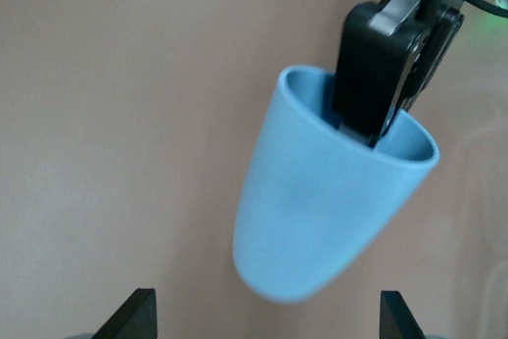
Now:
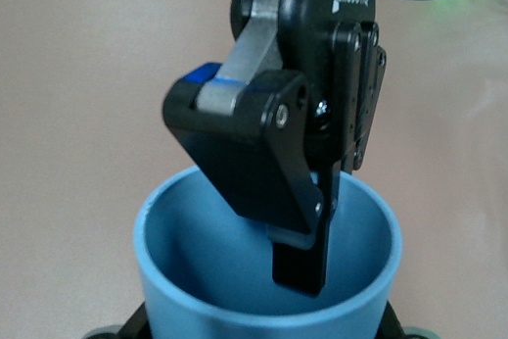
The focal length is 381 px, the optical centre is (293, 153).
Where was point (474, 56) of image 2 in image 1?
[494, 85]
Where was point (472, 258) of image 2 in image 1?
[428, 251]
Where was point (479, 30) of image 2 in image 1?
[507, 65]
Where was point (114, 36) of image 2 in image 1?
out of view
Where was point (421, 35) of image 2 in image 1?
[456, 50]
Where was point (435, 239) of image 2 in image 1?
[404, 225]
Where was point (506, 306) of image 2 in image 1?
[441, 299]
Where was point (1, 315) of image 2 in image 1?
[31, 150]
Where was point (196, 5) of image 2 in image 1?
out of view
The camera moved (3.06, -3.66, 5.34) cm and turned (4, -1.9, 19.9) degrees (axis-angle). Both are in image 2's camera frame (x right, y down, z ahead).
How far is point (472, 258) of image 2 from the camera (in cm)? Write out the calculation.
Same point in image 1: (428, 251)
Lens distortion: small
Without the rotation = (428, 251) rotated by (-4, 1.9, -19.9) degrees = (475, 225)
Parallax in y = 225 - 258 = -33 px
Pixels from centre = 225 - 153 = 72 px
Depth = (focal length * move down - pixels from centre * move ahead) / parallax = (381 * (-3.66) - 72 * 5.34) / (-33) = (-1394.46 - 384.48) / (-33) = -1778.94 / (-33) = 53.9 cm
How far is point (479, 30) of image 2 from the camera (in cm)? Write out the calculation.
Same point in image 1: (507, 65)
Lens distortion: small
Without the rotation = (507, 65) rotated by (-4, 1.9, -19.9) degrees = (481, 22)
Parallax in y = 22 - 30 = -8 px, too small to triangulate
Depth: about 73.0 cm
